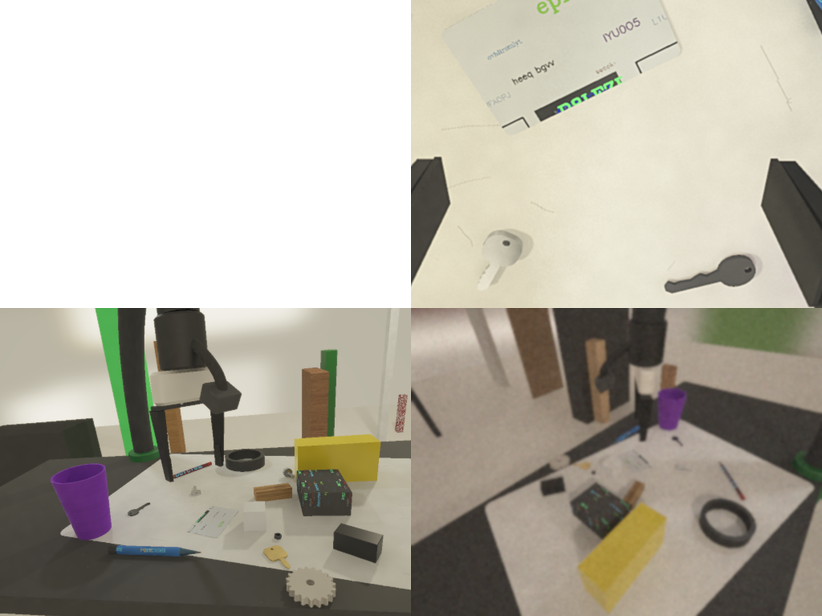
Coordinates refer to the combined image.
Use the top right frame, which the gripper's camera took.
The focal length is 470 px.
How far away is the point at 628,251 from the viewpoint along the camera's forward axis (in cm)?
25.0

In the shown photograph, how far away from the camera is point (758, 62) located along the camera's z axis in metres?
0.204

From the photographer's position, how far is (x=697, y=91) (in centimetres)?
20.9

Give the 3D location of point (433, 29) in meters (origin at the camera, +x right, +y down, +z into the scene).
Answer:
(-0.075, -0.051, 0.188)

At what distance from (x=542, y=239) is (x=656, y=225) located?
0.060 metres

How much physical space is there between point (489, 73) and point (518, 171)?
50mm

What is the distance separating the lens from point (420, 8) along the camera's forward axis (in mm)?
184

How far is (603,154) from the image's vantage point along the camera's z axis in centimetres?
22.1

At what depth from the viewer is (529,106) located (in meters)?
0.206

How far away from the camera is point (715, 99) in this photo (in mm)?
211

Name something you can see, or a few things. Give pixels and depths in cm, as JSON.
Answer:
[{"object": "key", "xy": [499, 255], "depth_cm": 24.1}]

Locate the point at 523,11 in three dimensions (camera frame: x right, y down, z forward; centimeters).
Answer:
(-3.8, -5.7, 18.6)

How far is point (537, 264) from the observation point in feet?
0.823
